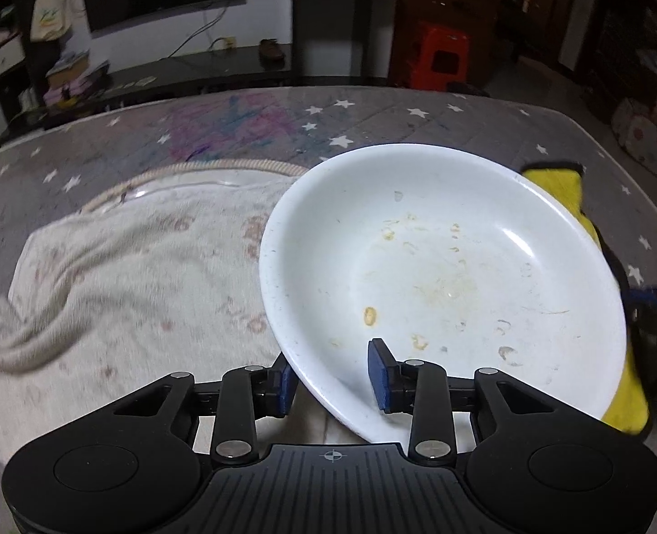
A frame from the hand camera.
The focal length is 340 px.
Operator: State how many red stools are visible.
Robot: One red stool
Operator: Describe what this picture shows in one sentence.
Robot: A black two-fingered gripper holds the rim of a dirty white dish above a star-patterned surface, with a stained pale cloth on the left and a yellow and black item on the right.
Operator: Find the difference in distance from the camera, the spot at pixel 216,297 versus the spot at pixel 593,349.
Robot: around 62 mm
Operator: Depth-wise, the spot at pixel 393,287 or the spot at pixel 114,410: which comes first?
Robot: the spot at pixel 114,410
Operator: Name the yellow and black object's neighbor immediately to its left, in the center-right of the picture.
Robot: It is a round white dish with food residue on it.
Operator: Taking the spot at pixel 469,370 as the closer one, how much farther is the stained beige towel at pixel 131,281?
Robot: around 49 mm
